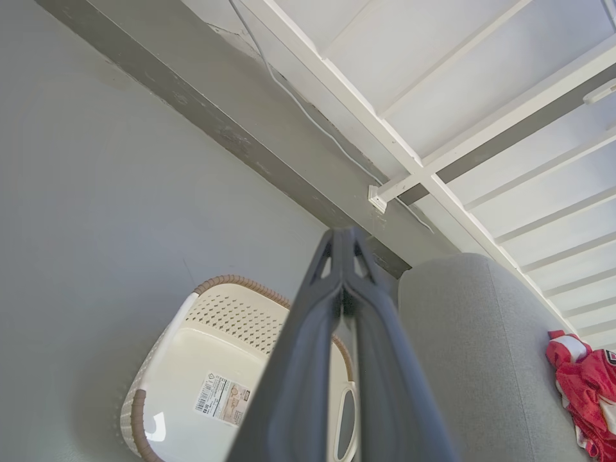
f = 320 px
In terms of distance from the camera, by what margin does pixel <316, 82> exceed pixel <215, 124>, in millimeters? Just the number. 256
Between pixel <128, 323> and pixel <156, 291>, what's the distance, in millimeters? Just the number. 59
Pixel <309, 124> is how far from the camera, in millimeters? Just the number. 863
Judge whether pixel <128, 323> lies more than 230 mm away from the camera. (Y/N) Y.
